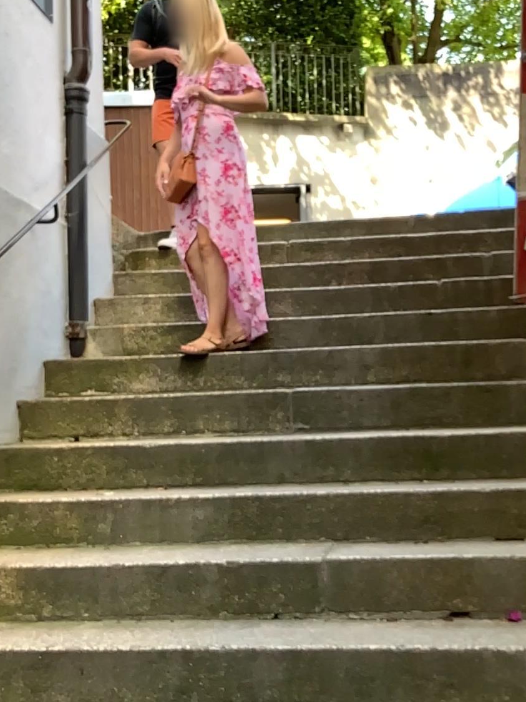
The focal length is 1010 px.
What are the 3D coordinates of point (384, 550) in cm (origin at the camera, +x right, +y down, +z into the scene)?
(37, 61, 304)

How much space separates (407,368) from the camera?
4.09 m

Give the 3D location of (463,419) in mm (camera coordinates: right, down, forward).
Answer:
(728, 250, 3630)

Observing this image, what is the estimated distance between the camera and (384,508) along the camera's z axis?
330cm

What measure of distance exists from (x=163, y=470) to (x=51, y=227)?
5.33 feet

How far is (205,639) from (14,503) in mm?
1105

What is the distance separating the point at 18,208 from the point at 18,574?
1771mm

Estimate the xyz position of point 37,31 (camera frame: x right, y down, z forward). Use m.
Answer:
(-1.03, -1.46, 4.67)

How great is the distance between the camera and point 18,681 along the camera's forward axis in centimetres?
275

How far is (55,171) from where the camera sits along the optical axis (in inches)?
192

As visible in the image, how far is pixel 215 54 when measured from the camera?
4505 millimetres

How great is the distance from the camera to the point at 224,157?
4.48 m

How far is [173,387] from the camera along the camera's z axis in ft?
14.1

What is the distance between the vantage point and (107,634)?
2.86 meters

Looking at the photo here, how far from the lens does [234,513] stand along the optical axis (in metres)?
3.37
